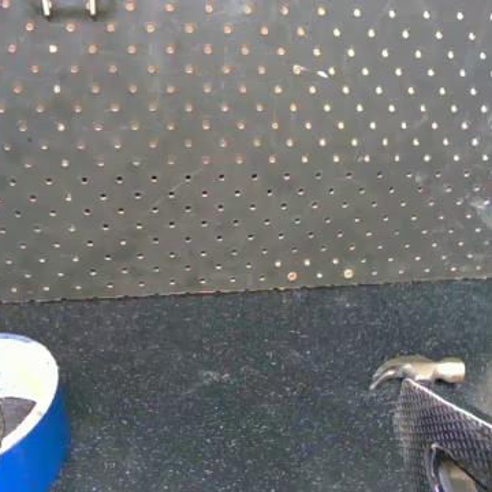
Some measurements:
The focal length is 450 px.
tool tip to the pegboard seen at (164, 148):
25 centimetres.
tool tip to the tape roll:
21 centimetres.
